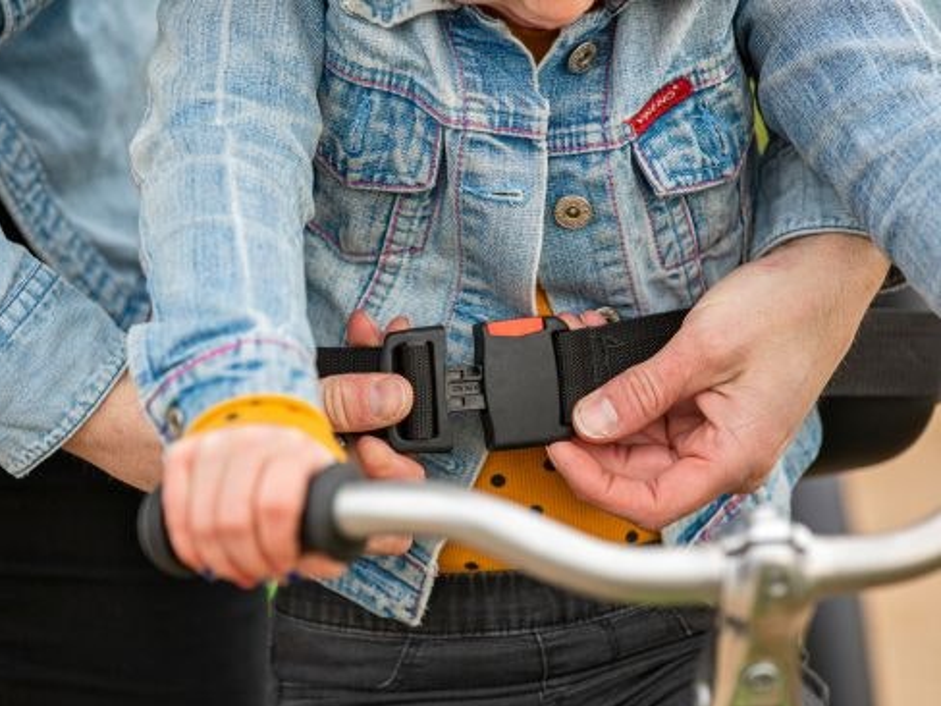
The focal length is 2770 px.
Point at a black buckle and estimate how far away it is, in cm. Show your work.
Pixel: (481, 386)
Endpoints: (380, 369), (558, 380)
Size in the image = √((558 − 380)² + (380 − 369)²) = 178 px
Real size ≈ 8.0 cm
Distance = focal length × real size ÷ size in the image = 2770 × 8.0 ÷ 178 = 124.5 cm
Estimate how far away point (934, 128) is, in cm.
119.5
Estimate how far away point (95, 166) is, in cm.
148.6
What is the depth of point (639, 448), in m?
1.27
